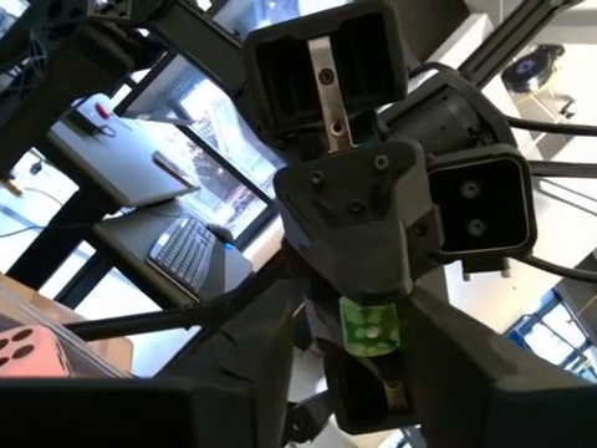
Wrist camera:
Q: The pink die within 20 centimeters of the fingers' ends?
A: no
